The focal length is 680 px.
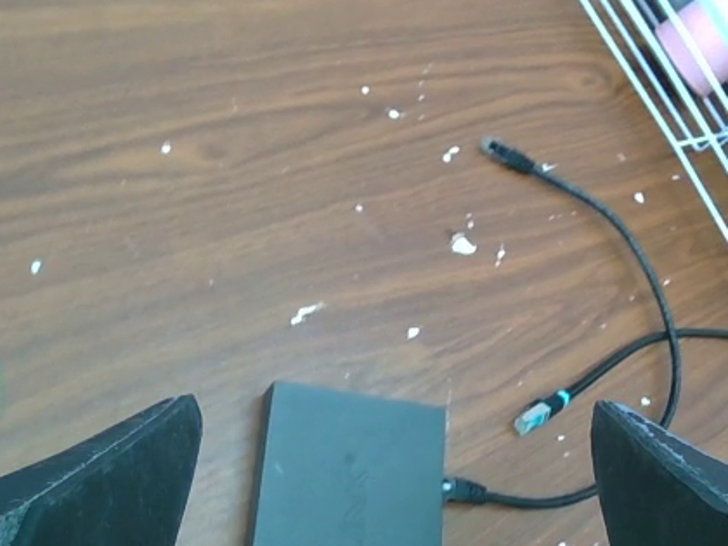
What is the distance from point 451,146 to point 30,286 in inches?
11.43

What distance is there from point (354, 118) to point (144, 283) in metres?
0.19

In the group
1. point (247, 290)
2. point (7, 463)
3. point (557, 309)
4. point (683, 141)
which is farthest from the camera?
point (683, 141)

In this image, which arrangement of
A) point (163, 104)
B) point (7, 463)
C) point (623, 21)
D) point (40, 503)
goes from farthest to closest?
point (623, 21) → point (163, 104) → point (7, 463) → point (40, 503)

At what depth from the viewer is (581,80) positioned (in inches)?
22.98

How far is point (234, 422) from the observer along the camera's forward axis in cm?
36.6

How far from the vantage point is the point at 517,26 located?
0.58 metres

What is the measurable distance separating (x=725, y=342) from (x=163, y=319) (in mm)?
421

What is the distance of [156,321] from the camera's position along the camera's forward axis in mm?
375

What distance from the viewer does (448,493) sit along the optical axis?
1.231ft

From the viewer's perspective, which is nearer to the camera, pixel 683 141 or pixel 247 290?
pixel 247 290

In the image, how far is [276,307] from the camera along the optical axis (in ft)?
1.32

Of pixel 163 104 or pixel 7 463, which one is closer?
pixel 7 463

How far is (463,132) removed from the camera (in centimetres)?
51.0

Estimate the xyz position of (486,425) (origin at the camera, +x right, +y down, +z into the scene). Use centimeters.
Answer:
(7.7, 9.6, 41.4)

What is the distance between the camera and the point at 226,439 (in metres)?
0.36

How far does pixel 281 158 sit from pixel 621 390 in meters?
0.28

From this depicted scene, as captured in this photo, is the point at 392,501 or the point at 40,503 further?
the point at 392,501

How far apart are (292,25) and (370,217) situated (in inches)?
6.16

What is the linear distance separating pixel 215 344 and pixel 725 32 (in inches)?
16.95

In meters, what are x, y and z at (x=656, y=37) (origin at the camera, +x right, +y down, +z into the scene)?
(0.271, -0.219, 0.610)

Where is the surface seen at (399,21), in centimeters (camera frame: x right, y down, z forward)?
(2.8, -19.5, 53.4)

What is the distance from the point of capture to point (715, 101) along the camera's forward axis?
0.63 metres
